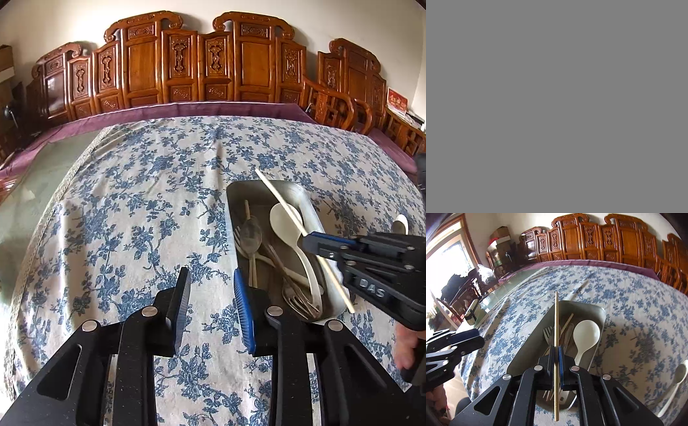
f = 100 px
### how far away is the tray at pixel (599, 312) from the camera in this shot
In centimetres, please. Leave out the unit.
20

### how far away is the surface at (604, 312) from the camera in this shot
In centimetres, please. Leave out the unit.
18

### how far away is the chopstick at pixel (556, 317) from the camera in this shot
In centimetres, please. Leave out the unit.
14

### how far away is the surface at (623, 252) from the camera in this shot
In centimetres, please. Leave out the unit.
69

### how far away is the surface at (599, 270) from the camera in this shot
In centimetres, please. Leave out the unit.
44

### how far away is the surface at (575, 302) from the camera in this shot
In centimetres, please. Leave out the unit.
22

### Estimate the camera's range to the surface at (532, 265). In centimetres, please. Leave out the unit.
127

